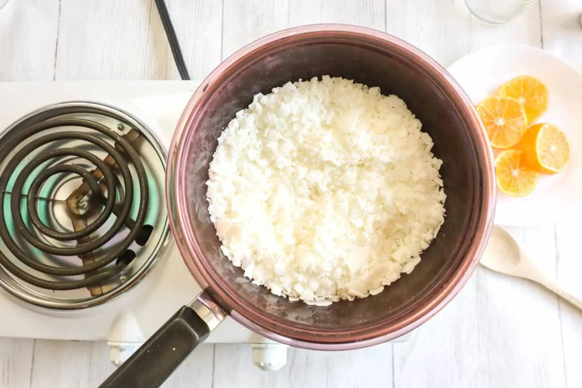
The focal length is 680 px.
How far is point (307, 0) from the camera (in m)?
0.627
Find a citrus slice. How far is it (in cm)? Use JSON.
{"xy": [503, 120], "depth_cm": 59.8}
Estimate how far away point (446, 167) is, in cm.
46.0
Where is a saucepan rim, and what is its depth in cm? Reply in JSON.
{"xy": [299, 333], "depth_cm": 41.4}
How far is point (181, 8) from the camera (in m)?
0.625
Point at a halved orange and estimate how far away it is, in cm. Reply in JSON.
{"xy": [545, 148], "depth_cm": 59.4}
